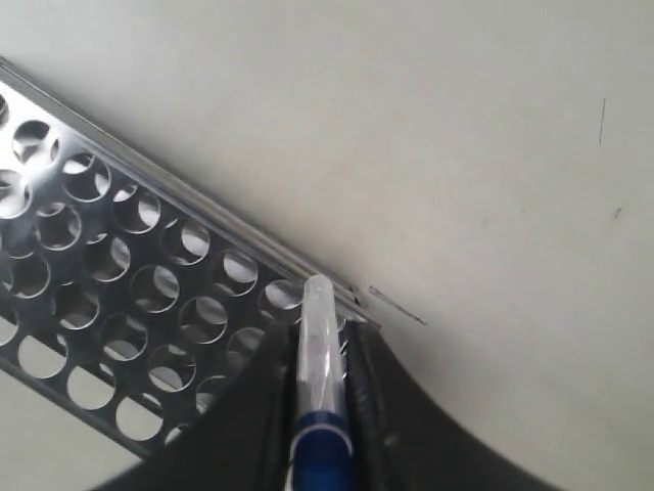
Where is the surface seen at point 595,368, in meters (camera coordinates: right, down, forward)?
(0.169, 0.091, 0.318)

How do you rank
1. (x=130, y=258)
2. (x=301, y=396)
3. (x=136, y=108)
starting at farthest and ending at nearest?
(x=136, y=108)
(x=130, y=258)
(x=301, y=396)

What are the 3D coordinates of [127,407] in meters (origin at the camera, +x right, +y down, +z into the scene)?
(-0.091, 0.084, 0.232)

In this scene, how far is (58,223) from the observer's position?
22.7 centimetres

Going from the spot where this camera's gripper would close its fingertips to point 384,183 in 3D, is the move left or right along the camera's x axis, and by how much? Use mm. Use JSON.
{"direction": "right", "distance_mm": 37}

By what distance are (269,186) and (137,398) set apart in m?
0.141

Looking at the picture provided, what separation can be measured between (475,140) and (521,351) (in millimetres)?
135

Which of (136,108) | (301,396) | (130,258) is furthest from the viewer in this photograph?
(136,108)

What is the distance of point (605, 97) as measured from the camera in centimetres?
31.4

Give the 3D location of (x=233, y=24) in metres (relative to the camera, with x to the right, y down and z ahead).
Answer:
(-0.056, -0.122, 0.309)

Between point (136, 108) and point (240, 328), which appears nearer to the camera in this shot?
point (240, 328)

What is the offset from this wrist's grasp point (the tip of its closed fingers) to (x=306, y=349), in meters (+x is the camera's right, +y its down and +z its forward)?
(-0.004, -0.006, -0.015)

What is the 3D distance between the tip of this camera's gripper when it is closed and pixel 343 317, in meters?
0.107

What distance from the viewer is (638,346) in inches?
12.53

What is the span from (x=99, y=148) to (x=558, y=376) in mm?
293

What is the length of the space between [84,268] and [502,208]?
237mm

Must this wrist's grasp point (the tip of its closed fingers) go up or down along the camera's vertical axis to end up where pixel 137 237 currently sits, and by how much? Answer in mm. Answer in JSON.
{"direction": "up", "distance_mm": 26}

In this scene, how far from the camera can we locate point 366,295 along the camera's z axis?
31.6cm

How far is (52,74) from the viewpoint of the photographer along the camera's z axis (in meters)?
0.308

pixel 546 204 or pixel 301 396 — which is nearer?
pixel 301 396

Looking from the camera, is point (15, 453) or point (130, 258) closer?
point (130, 258)

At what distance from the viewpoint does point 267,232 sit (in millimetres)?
313

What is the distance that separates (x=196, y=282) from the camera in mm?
227

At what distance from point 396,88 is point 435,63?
28 mm

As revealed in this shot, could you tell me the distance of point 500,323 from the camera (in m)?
0.317

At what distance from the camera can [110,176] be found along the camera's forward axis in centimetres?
22.4

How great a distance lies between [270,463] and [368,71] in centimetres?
27.8
